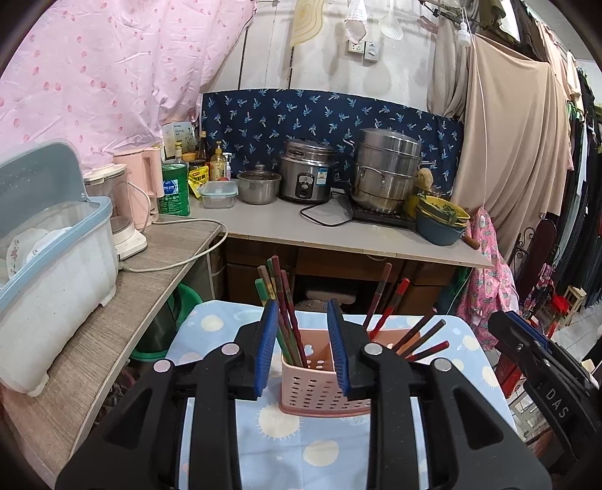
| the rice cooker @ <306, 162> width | 9.2 in. |
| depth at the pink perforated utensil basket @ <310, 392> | 9.8 in. |
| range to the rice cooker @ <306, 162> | 35.4 in. |
